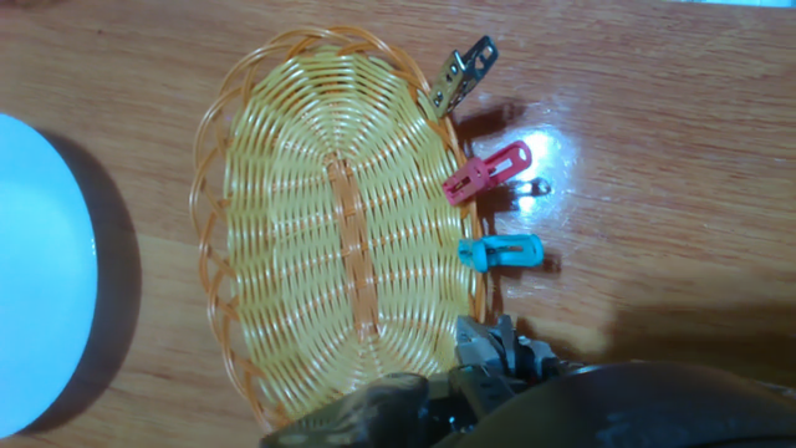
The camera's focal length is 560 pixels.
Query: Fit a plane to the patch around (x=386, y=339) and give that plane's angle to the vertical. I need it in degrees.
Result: 87
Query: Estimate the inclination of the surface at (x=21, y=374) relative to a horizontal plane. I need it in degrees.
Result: 28
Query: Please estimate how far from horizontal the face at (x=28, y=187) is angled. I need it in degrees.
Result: 21
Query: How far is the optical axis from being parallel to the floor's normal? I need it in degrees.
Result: 17
